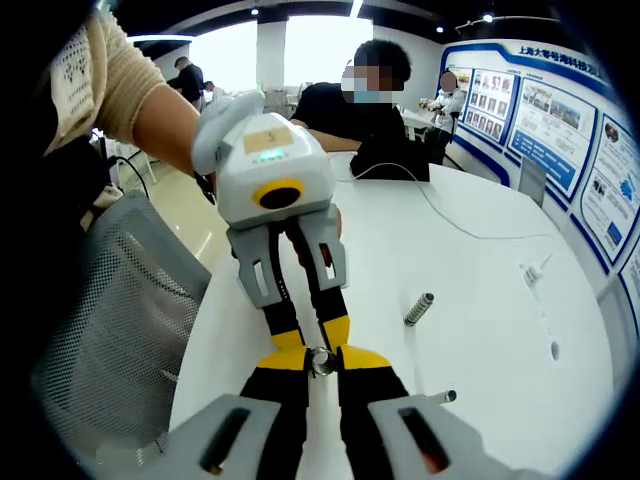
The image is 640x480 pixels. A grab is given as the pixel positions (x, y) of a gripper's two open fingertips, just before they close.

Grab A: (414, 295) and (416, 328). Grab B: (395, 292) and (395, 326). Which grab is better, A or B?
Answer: A

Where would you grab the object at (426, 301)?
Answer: [[415, 330], [419, 294]]

